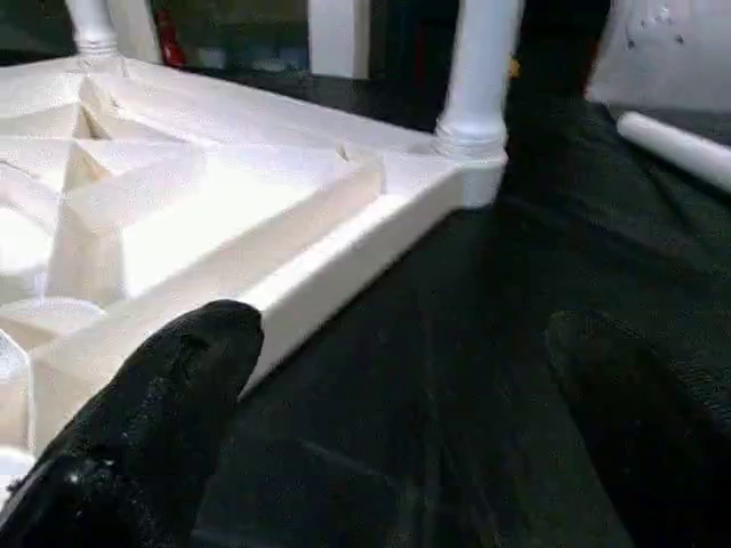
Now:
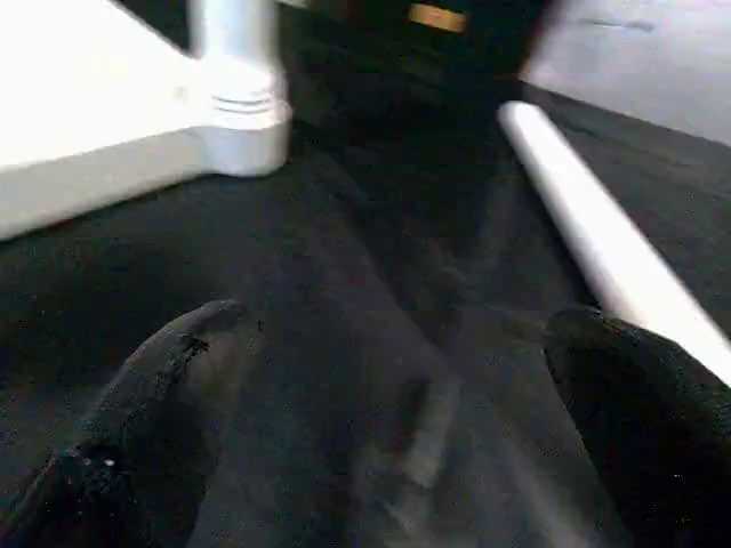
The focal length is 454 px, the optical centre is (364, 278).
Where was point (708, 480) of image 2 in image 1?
on the gripper
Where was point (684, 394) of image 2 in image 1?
on the gripper
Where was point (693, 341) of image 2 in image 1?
out of view
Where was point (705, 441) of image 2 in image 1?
on the gripper
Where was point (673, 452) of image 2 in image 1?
on the gripper
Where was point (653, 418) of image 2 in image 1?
on the gripper
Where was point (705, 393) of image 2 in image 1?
on the gripper
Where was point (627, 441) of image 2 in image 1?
on the gripper
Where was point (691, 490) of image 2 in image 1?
on the gripper
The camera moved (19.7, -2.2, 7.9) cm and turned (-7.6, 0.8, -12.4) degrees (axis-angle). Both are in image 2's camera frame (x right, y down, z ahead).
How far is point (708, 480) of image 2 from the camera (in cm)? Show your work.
In image 1: it moves with the camera, so can't triangulate
Depth ≈ 5.7 cm
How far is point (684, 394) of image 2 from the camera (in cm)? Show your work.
In image 1: it moves with the camera, so can't triangulate
Depth ≈ 6.2 cm
